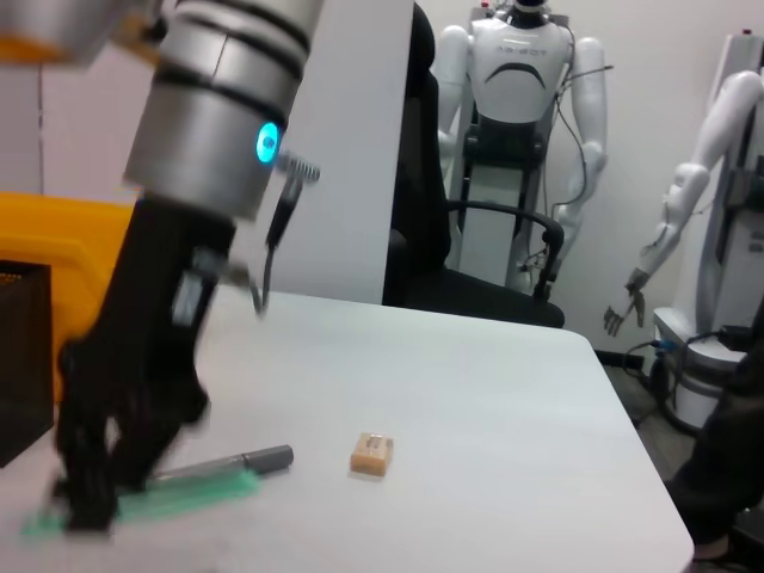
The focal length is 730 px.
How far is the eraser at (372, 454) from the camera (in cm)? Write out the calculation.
True size ≈ 2.3 cm
Endpoints: (355, 451), (391, 458)
Apparent size = √((391 - 355)² + (458 - 451)²) = 37 px
Depth = focal length × true size / apparent size = 730 × 2.3 / 37 = 45.4 cm
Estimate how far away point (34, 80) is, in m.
0.79
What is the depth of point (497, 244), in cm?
255.6
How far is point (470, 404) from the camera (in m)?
0.58
